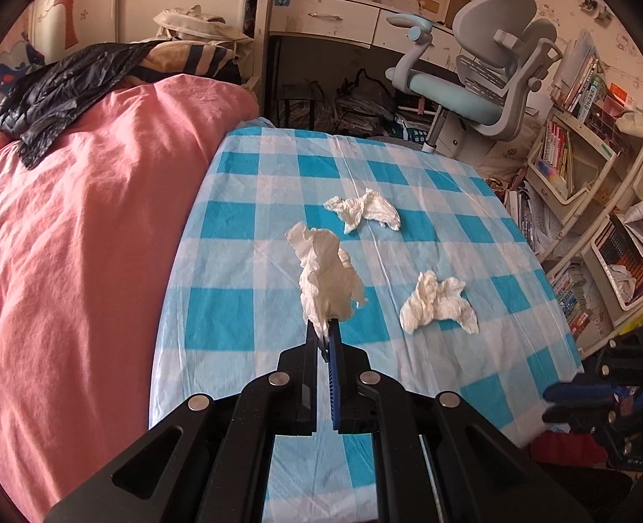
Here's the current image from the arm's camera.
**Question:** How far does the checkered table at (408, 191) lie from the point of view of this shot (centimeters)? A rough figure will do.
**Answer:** Around 36 cm

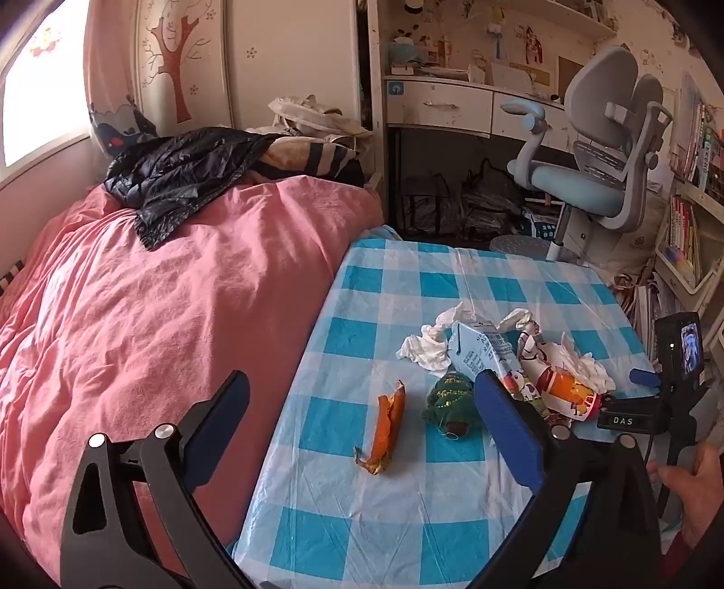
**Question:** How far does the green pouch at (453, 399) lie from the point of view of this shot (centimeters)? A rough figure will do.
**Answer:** Around 23 cm

